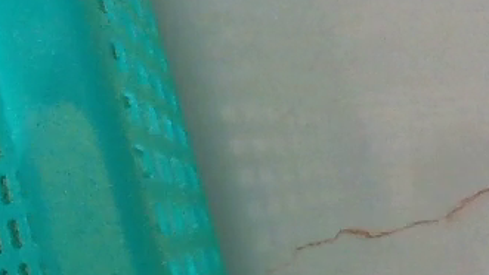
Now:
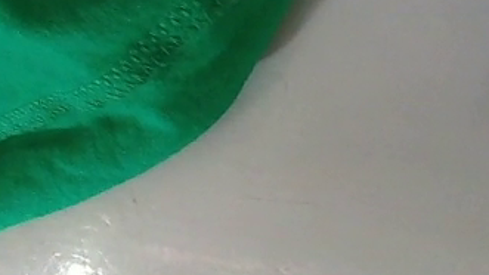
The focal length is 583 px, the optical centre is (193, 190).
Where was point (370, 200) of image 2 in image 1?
out of view
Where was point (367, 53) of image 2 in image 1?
out of view
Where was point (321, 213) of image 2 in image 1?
out of view
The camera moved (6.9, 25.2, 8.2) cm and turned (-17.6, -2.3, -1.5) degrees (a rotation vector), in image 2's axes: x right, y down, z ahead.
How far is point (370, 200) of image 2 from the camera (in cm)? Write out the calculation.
Same point in image 1: out of view, so can't triangulate
Depth ≈ 12.7 cm
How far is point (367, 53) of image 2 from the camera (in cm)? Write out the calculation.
Same point in image 1: out of view, so can't triangulate
Depth ≈ 11.8 cm
